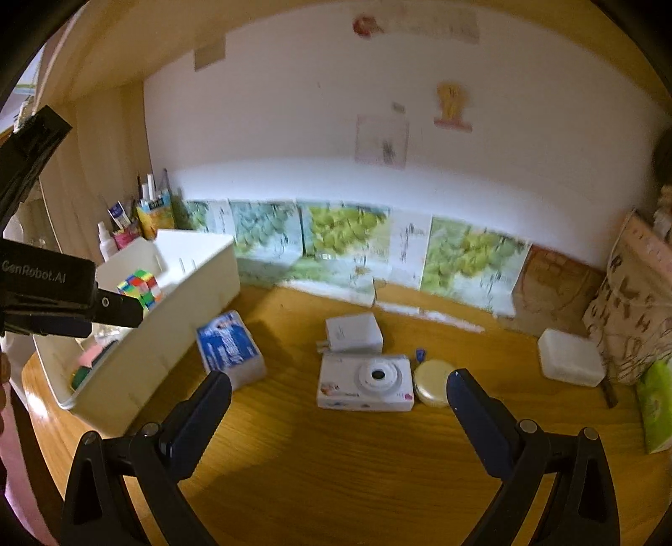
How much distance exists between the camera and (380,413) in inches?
8.84

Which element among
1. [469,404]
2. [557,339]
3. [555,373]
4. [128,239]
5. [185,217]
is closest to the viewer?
[469,404]

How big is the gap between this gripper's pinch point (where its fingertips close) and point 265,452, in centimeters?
13.5

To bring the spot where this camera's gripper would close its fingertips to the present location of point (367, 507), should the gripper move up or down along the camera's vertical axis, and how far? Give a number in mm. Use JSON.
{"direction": "down", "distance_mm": 129}

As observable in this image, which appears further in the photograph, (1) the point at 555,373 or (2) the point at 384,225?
(2) the point at 384,225

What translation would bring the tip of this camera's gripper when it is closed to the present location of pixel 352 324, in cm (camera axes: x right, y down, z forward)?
(1.2, -0.7, 15.4)

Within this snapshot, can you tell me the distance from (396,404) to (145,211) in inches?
22.59

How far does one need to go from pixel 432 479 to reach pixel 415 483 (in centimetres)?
1.6

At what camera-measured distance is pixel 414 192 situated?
0.328 meters

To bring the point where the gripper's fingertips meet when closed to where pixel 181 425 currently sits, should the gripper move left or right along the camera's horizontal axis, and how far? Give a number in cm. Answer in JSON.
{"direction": "left", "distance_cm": 5.2}

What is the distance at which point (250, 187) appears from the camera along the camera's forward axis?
41.0 cm

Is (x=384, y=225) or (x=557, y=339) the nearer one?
(x=557, y=339)

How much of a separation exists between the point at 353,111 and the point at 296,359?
32.7 cm

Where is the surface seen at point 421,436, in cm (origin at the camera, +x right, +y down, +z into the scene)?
(7.3, 12.6, 20.3)

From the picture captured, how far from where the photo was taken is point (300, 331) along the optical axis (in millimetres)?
311

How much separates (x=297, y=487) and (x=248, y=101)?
0.509 metres

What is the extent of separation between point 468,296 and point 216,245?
0.384m

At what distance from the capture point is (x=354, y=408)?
0.223 meters

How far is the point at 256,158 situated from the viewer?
373 mm

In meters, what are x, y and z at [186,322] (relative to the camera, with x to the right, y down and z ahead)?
(-0.182, 0.030, 0.268)

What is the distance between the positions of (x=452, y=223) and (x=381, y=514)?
351 millimetres

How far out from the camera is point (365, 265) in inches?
16.73

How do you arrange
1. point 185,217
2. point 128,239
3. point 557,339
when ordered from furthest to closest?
point 185,217 → point 128,239 → point 557,339

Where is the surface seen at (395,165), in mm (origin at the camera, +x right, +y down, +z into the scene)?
(74, -179, 315)

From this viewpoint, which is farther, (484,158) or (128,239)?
(128,239)

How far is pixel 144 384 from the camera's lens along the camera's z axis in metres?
0.208

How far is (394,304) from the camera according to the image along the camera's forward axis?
350 mm
